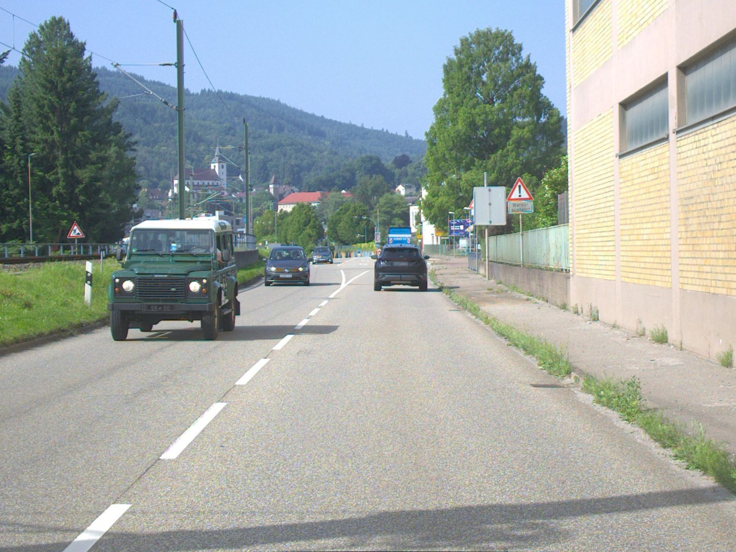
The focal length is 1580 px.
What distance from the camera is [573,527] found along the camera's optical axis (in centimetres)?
863

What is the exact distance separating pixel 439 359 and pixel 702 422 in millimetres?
8258

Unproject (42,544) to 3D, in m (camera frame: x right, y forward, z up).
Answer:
(-1.69, 8.19, -1.38)

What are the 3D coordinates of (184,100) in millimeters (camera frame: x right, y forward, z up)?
(-7046, 60507, 6661)

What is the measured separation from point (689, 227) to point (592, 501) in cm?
1205

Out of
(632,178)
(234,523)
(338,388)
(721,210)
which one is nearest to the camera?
(234,523)

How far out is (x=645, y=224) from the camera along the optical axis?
25.1m

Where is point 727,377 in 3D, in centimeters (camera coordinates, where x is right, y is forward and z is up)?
(385, 1685, -108)

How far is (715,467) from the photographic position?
10.2 m

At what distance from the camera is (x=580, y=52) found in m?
33.1

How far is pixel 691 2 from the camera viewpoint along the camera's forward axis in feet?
68.1

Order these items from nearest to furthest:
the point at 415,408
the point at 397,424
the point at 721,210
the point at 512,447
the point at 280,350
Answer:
the point at 512,447 → the point at 397,424 → the point at 415,408 → the point at 721,210 → the point at 280,350

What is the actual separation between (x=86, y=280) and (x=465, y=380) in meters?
18.1

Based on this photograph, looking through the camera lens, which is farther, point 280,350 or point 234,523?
point 280,350

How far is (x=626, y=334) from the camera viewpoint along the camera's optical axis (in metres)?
24.8

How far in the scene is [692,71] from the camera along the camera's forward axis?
20.8 metres

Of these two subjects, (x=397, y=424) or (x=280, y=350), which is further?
(x=280, y=350)

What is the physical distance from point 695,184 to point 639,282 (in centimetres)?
525

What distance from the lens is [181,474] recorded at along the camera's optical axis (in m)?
10.6

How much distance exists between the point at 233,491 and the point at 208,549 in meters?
1.92

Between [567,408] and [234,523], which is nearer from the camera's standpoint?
[234,523]

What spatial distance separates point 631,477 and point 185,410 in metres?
5.36

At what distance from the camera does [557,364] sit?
19599mm
